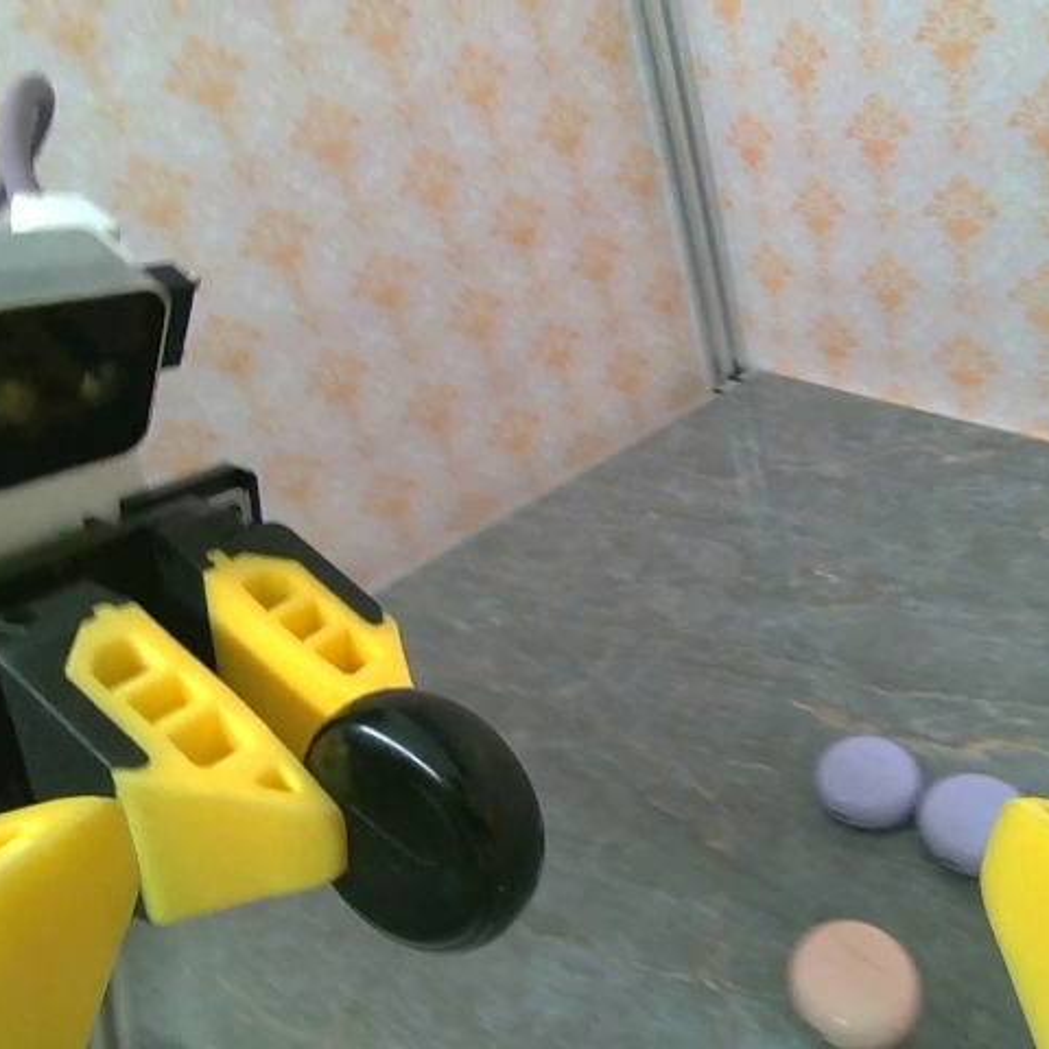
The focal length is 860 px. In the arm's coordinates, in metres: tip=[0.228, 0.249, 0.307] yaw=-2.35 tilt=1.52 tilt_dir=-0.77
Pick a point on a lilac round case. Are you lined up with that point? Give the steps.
Lilac round case: pixel (866, 774)
Spot straight below the gripper: below the picture
Gap right in the picture ≈ 0.081 m
Gap up in the picture ≈ 0.236 m
Picture right, in the arm's axes = (cos(yaw), sin(yaw)) = (cos(-2.35), sin(-2.35)) = (-0.703, -0.711)
Picture up, in the arm's axes = (-sin(yaw), cos(yaw)) = (0.711, -0.703)
Move = gap right × picture right + gap up × picture up = 0.081 × (-0.703, -0.711) + 0.236 × (0.711, -0.703) = (0.111, -0.223) m
New position = tip + move = (0.228, 0.249) + (0.111, -0.223) = (0.339, 0.026) m
Distance to move = √(0.111² + (-0.223)²) = 0.249 m
Lined up (within 0.02 m)? 0.249 ≥ 0.02, so no
